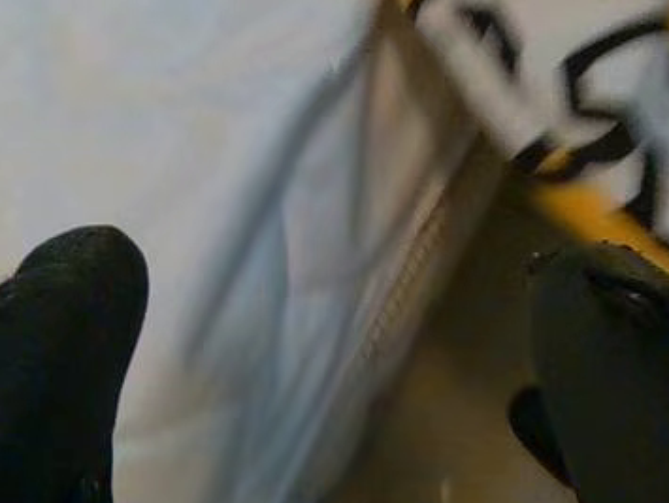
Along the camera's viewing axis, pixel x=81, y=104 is 9 inches out.
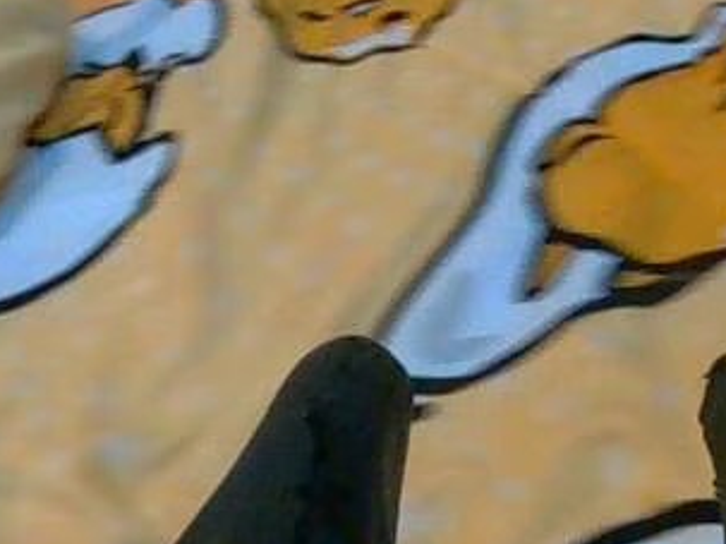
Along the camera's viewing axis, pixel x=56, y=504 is 12 inches out.
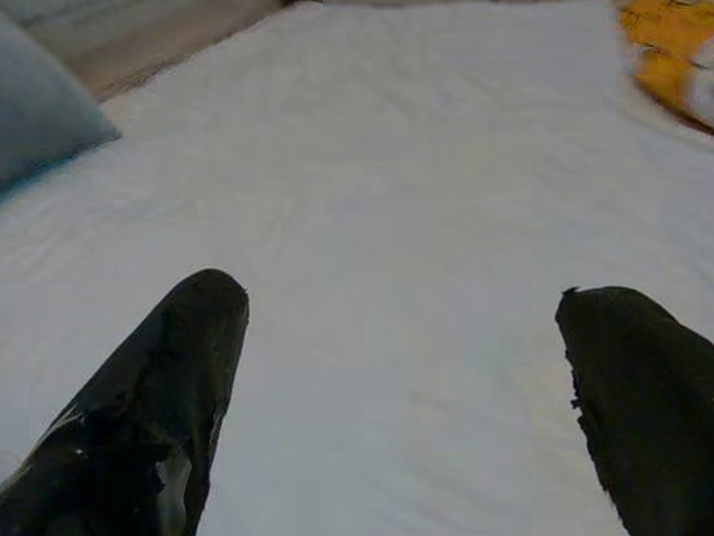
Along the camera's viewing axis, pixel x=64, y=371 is 15 inches out.
